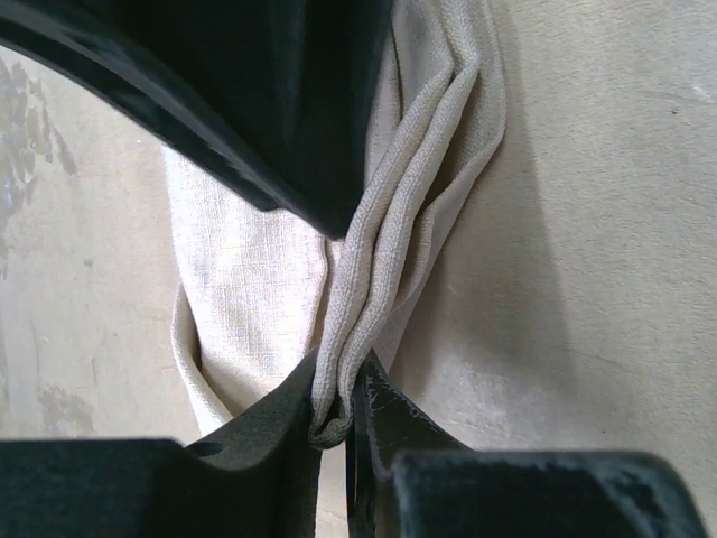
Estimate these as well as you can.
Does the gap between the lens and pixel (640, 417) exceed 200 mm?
No.
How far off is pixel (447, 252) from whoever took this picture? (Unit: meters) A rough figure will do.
0.16 m, roughly.
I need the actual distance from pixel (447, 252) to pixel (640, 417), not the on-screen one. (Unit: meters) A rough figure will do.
Around 0.07 m, point to point.
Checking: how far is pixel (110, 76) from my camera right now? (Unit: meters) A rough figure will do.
It's roughly 0.12 m from the lens.
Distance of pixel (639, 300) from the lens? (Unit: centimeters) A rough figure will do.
The depth is 13 cm.
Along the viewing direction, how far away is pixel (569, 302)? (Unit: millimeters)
139 mm.
